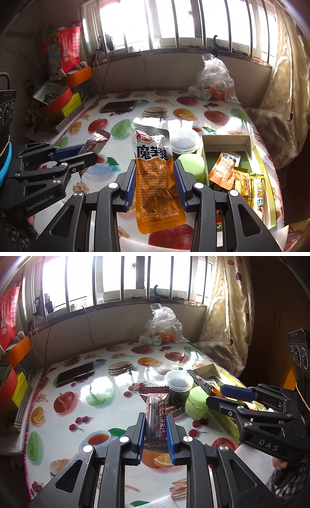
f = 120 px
### Is distance camera to pixel x=154, y=50 smaller than 20 cm? Answer yes or no.
No

### the depth at pixel x=86, y=79?
58.1 cm

### Is distance camera to the orange pouch seen at x=155, y=174 smaller than 5 cm? Answer yes or no.
No

### In this image, is the box seen at x=226, y=140 over 14 cm away from the camera? Answer yes or no.
Yes

### From the camera, how far is pixel x=231, y=96?
39.5 cm

### Is pixel x=58, y=175 nearer the camera than pixel x=114, y=103 is? Answer yes or no.
Yes

